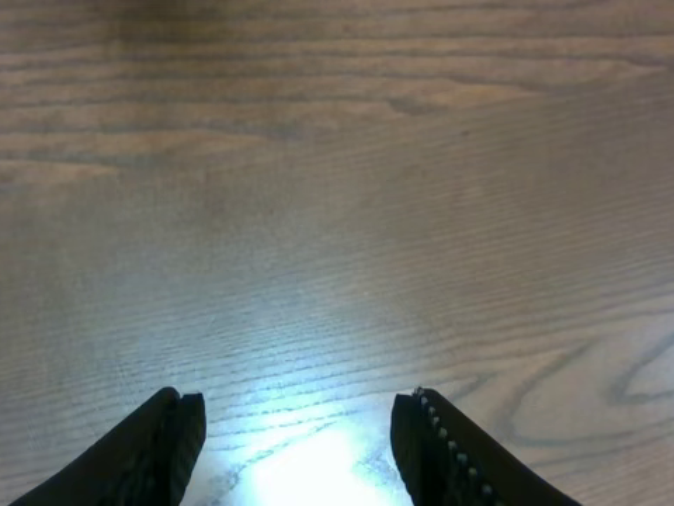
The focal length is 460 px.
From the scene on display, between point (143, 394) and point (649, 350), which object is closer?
point (143, 394)

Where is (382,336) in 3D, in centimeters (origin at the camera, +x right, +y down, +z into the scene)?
(2.9, 5.4, 30.1)

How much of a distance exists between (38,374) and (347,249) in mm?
195

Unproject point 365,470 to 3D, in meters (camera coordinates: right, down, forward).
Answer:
(0.019, 0.145, 0.307)

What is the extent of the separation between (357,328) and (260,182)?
0.364 ft

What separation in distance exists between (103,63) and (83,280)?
0.121m

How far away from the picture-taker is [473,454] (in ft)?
0.228

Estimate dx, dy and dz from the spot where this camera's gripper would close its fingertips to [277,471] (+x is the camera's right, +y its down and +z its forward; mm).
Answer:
(-30, 107, 195)

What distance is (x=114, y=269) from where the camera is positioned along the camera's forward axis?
0.251 meters

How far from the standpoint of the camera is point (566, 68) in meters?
0.319

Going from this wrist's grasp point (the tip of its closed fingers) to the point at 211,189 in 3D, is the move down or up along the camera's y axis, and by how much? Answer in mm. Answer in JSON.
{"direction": "up", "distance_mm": 71}

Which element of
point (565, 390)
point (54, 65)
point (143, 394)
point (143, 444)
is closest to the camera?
point (143, 444)

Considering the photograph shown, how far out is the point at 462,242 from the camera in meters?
0.311

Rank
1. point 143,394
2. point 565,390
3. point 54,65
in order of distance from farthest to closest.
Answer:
point 565,390, point 143,394, point 54,65

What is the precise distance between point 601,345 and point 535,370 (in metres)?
0.057

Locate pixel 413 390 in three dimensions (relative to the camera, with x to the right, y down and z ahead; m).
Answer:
(0.051, 0.092, 0.311)

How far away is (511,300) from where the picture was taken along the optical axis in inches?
12.79

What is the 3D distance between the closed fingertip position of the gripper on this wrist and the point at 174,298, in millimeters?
189

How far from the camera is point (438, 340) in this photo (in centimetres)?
31.3

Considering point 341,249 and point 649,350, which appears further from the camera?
point 649,350

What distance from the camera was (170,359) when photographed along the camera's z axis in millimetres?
265

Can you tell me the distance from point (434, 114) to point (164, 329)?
21.4 cm

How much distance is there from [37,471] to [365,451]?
20.1 cm

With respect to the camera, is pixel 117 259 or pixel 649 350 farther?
pixel 649 350

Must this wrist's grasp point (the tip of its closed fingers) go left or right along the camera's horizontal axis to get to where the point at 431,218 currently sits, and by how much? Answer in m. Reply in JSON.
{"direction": "right", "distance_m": 0.070}

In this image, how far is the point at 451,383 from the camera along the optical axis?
1.044 feet

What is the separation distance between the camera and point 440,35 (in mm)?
292
